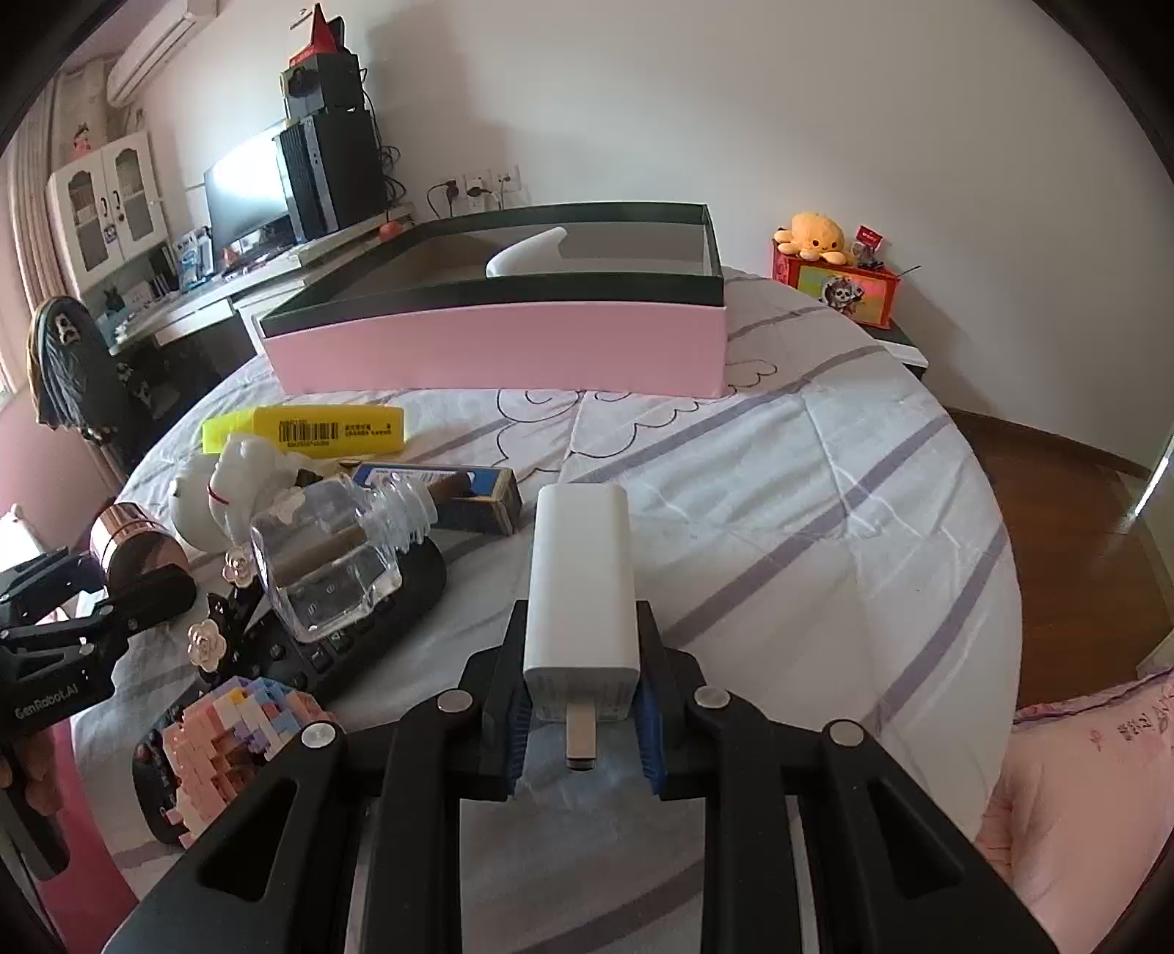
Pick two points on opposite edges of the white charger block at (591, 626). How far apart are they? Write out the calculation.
Real size ≈ 2.2 cm
Opposite edges: (526, 626), (637, 626)
Size in pixels = 637 − 526 = 111 px
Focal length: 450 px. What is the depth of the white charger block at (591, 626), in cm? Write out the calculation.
Depth = focal length × real size ÷ size in pixels = 450 × 2.2 ÷ 111 = 8.9 cm
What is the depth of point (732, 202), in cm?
99.7
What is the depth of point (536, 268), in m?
0.25
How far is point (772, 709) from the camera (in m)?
0.10
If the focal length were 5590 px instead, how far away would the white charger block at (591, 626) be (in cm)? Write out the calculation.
Depth = focal length × real size ÷ size in pixels = 5590 × 2.2 ÷ 111 = 110.8 cm
